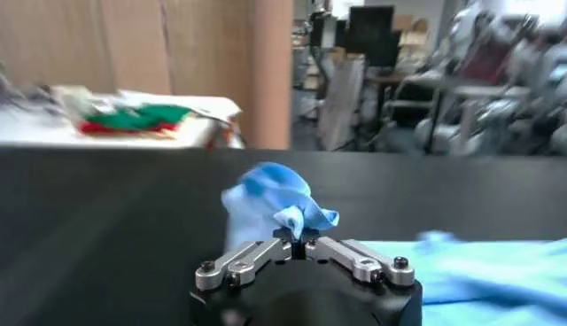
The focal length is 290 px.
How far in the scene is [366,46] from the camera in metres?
2.098

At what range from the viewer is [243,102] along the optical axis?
1904 millimetres

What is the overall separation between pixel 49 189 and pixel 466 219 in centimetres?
64.2

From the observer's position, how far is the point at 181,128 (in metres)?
0.758

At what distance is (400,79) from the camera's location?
2.135m

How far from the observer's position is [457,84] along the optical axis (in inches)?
65.12

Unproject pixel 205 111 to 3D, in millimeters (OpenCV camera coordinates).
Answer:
(-243, -165, 907)

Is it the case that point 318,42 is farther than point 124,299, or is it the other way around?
point 318,42

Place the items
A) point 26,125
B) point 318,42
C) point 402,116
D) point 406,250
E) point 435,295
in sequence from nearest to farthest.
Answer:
1. point 435,295
2. point 406,250
3. point 26,125
4. point 318,42
5. point 402,116

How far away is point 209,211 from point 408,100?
3842 mm

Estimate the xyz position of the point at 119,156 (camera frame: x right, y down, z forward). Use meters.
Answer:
(-0.334, -0.016, 0.587)

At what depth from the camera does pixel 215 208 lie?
42.3 centimetres

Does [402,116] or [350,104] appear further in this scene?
[402,116]

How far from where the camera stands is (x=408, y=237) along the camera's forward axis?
370mm

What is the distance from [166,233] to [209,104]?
2.441ft

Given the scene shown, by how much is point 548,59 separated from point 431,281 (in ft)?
6.791

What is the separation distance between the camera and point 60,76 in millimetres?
1732
